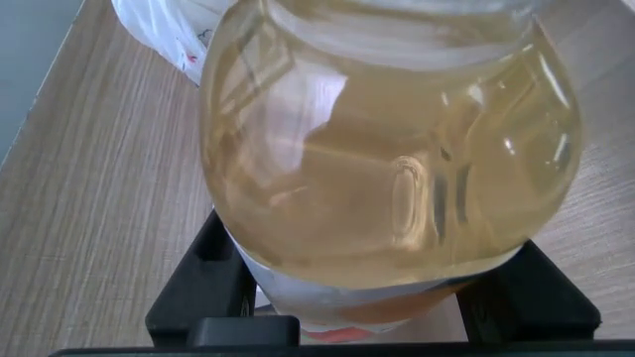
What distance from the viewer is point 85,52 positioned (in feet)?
0.87

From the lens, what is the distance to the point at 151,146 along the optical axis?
25.6 centimetres

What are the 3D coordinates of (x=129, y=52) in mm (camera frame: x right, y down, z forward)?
(-168, -111, 288)

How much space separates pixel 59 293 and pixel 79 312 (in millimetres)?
16

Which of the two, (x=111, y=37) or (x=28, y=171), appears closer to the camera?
(x=28, y=171)

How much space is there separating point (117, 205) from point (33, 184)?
0.05 m

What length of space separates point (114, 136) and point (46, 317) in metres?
0.13

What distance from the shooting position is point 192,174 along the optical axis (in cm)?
26.4

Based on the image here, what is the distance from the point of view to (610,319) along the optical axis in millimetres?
259

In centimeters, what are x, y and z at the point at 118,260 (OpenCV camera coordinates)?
(-12.9, 5.5, 20.8)

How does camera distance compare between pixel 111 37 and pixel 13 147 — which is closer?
pixel 13 147

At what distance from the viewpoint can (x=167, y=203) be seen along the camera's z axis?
241 millimetres

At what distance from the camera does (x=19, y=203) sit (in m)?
0.19

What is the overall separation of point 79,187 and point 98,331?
9.3 cm

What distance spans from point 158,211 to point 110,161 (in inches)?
1.98

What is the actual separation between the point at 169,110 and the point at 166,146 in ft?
0.12

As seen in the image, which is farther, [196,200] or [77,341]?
[196,200]

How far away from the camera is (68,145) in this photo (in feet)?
0.73

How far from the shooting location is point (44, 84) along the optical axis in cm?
23.5

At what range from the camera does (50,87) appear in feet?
0.77

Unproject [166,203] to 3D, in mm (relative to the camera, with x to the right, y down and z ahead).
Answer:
(-113, 21, 241)
